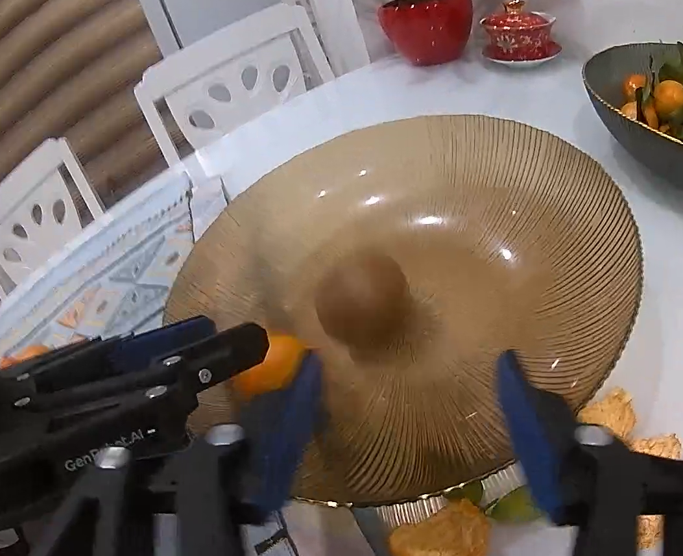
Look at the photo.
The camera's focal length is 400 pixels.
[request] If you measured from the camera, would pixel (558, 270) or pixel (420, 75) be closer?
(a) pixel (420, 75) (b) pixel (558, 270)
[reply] (b) pixel (558, 270)
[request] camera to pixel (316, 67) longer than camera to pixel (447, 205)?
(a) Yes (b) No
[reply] (a) Yes
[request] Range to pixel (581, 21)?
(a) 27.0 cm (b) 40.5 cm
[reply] (b) 40.5 cm
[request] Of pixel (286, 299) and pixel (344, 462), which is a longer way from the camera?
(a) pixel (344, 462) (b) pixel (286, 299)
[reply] (b) pixel (286, 299)
